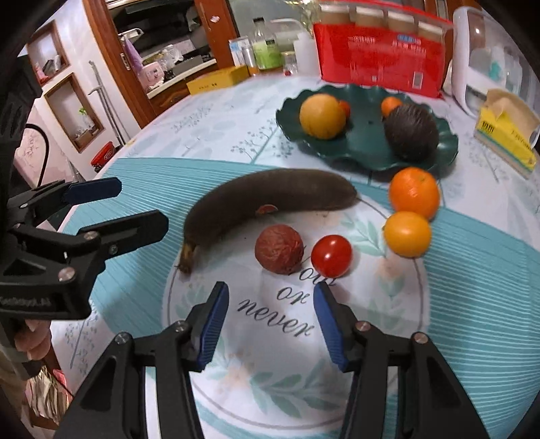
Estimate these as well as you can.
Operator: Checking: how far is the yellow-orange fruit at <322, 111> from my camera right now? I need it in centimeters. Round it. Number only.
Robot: 19
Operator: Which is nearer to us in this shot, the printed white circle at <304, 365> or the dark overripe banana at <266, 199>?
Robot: printed white circle
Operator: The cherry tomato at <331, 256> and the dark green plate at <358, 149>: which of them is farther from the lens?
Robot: dark green plate
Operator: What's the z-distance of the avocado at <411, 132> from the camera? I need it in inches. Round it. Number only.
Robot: 6
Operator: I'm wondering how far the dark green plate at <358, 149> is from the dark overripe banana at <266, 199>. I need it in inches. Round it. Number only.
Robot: 5
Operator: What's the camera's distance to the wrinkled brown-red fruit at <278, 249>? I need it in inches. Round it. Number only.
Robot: 5
